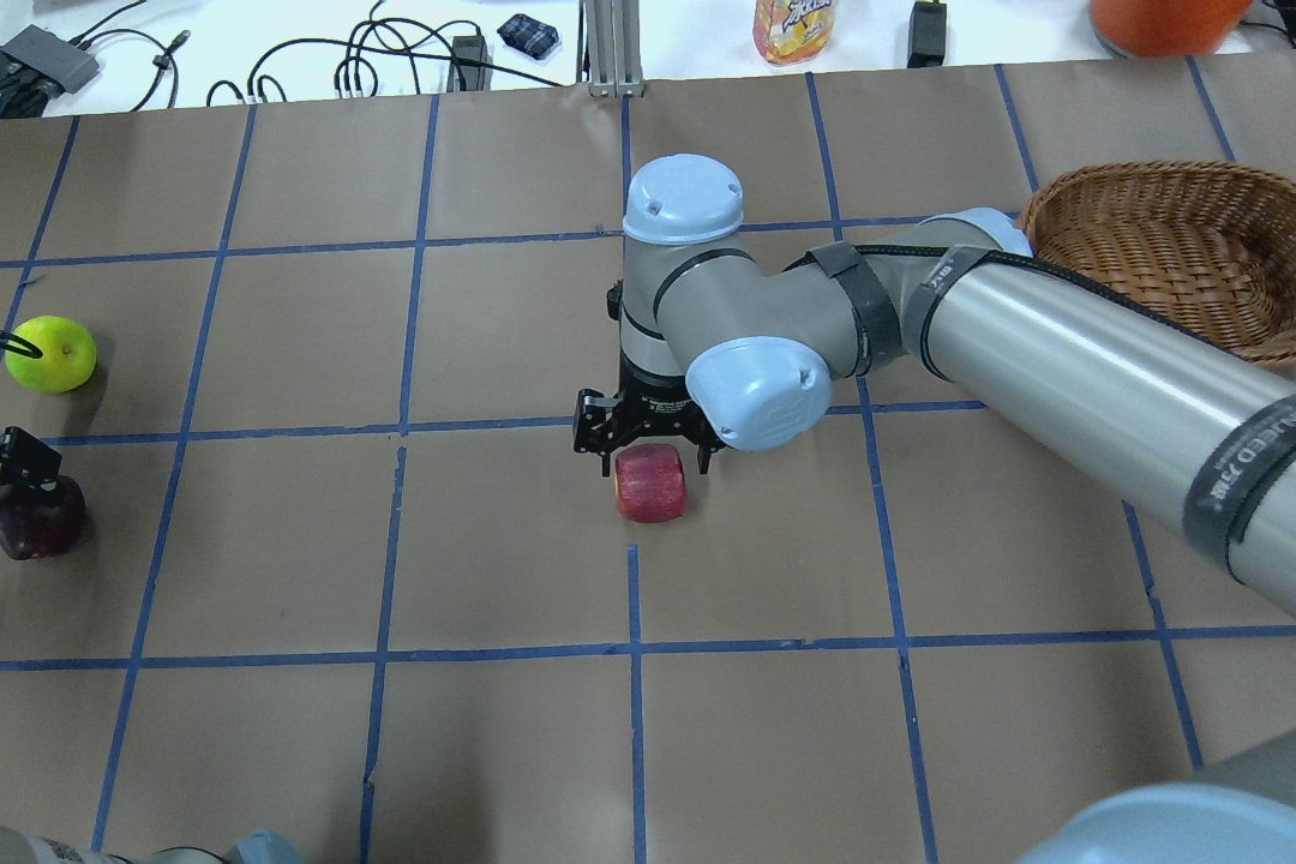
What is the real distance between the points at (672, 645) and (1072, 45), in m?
1.013
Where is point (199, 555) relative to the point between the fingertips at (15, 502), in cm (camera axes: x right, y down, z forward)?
16.2, 5.6, 3.4
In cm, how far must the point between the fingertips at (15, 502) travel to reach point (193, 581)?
18.2
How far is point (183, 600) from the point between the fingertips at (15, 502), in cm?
18.3
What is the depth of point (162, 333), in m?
0.959
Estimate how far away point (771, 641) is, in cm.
78.1
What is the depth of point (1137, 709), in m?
0.742
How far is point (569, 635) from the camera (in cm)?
79.7
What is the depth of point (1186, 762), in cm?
72.0
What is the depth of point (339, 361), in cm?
93.7
